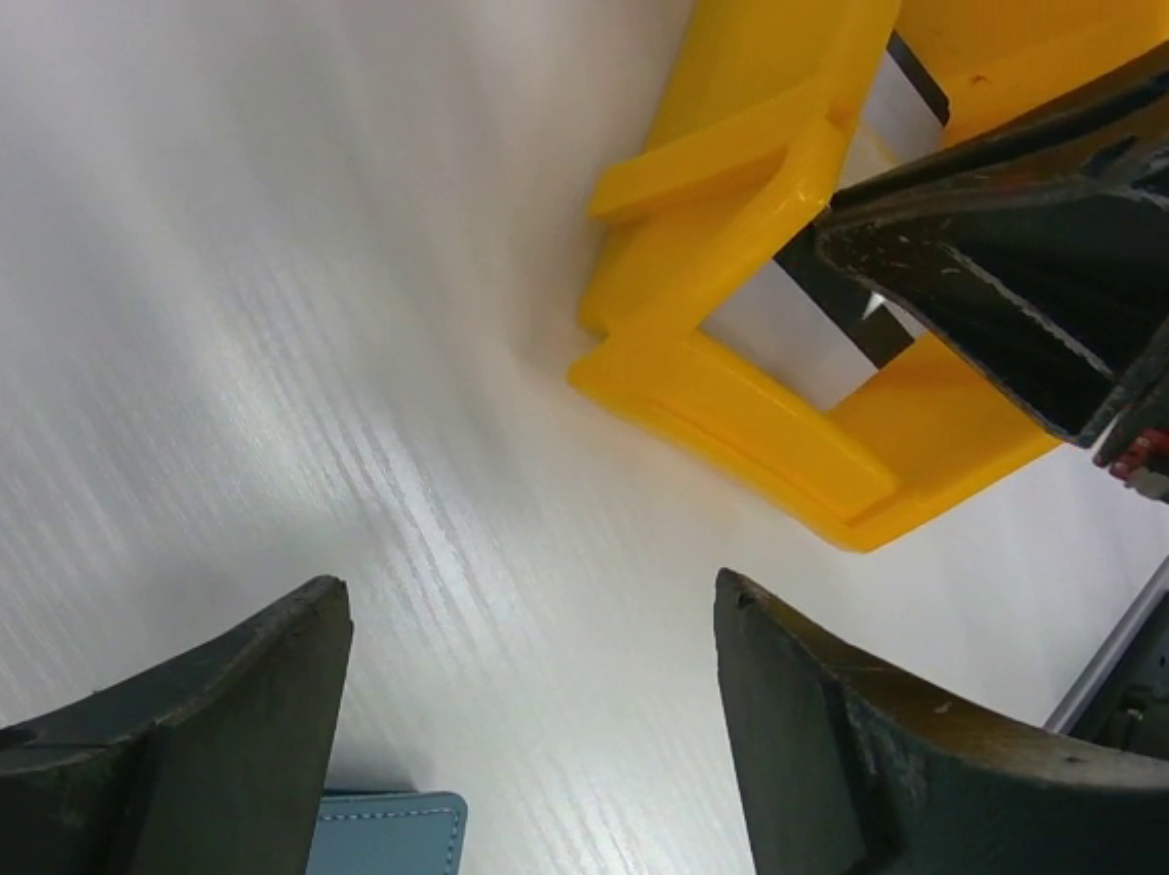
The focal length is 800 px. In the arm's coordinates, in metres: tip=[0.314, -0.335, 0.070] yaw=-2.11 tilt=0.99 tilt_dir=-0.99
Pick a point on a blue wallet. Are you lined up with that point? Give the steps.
Blue wallet: pixel (382, 861)
Where the gripper would land if lowered straight down: (411, 569)
Gap right in the image ≈ -0.014 m
Gap up in the image ≈ -0.063 m
Image right, in the arm's axes = (cos(yaw), sin(yaw)) = (cos(-2.11), sin(-2.11)) = (-0.513, -0.858)
Image up, in the arm's axes = (-sin(yaw), cos(yaw)) = (0.858, -0.513)
Move = gap right * image right + gap up * image up = -0.014 * (-0.513, -0.858) + (-0.063) * (0.858, -0.513) = (-0.047, 0.044) m
New position = tip + move = (0.314, -0.335) + (-0.047, 0.044) = (0.267, -0.291) m
Distance to move = sqrt((-0.047)^2 + 0.044^2) = 0.064 m
Lined up (within 0.02 m)? 0.064 >= 0.02, so no
